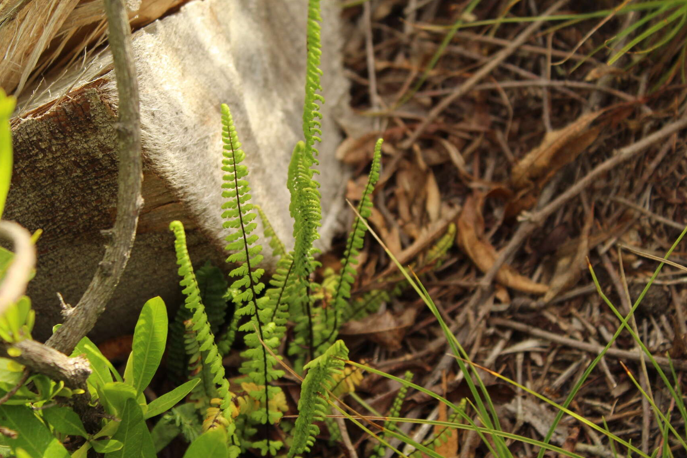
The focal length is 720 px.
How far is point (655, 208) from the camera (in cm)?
37.5
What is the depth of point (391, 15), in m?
0.51
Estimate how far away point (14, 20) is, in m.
0.29
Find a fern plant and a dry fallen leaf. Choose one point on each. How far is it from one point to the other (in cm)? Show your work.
Fern plant: at (280, 292), depth ≈ 30.8 cm
Dry fallen leaf: at (549, 161), depth ≈ 40.0 cm
Gap in the image plane ≈ 16.0 cm
Depth gap = 40.0 - 30.8 = 9.2 cm
Distance = sqrt(gap in the image plane^2 + depth gap^2) = sqrt(16.0^2 + 9.2^2) = 18.5 cm
